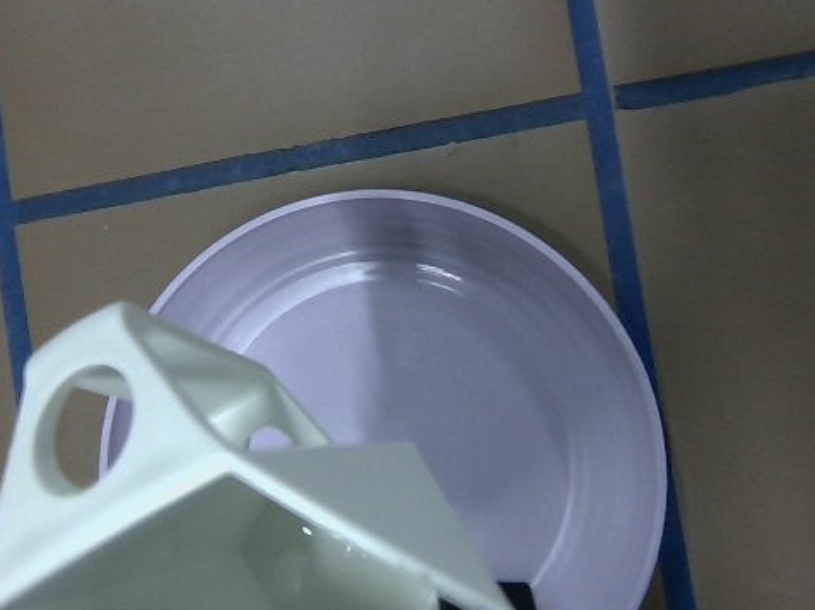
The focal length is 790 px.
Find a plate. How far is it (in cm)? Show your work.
Location: (424, 325)
Endpoints: (275, 210), (657, 545)
Size in the image = sqrt((657 - 275)^2 + (545 - 210)^2) = 508 px
Physical size ≈ 17.3 cm
Distance = focal length * physical size / size in the image = 790 * 17.3 / 508 = 26.9 cm
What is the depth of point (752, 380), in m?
0.286
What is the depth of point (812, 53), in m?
0.283
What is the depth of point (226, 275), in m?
0.285
